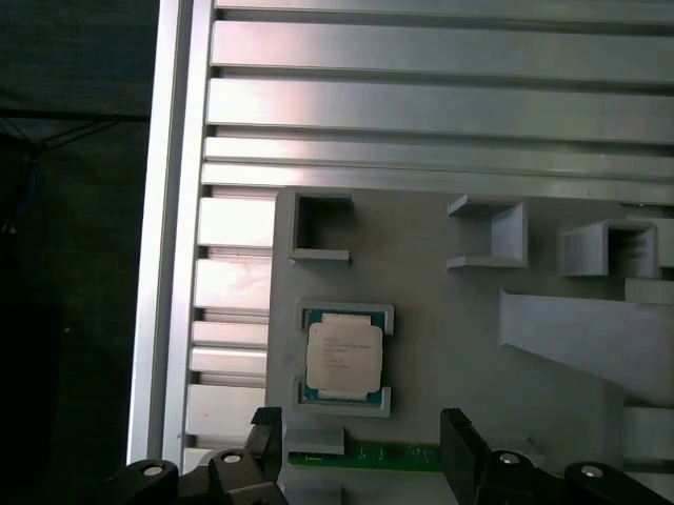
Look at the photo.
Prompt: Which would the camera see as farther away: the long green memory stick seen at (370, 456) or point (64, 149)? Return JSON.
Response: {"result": "point (64, 149)"}

